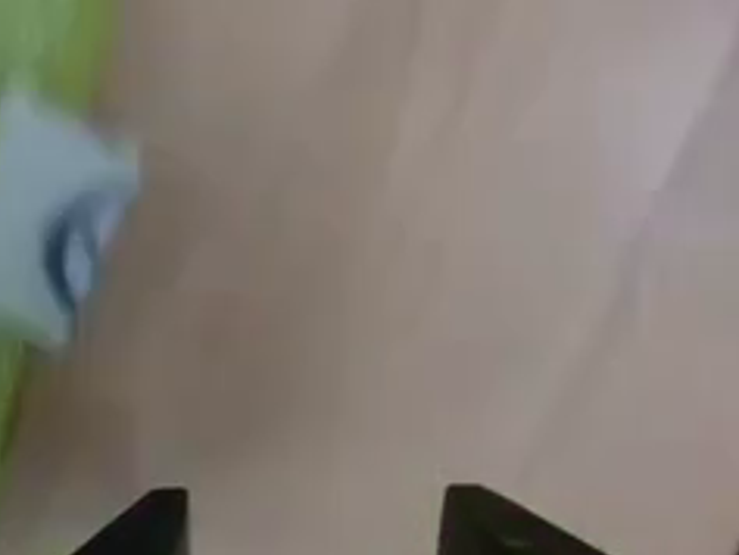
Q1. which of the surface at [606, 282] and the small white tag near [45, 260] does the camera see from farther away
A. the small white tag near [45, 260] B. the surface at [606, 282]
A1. B

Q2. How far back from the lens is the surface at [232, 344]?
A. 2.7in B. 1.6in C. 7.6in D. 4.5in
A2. D

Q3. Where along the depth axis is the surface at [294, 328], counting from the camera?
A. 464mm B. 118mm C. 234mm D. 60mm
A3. B

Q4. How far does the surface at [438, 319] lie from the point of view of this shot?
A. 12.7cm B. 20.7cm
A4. A

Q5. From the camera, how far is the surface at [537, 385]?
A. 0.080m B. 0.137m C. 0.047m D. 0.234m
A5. B

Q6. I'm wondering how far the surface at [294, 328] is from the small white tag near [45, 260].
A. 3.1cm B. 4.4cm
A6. A

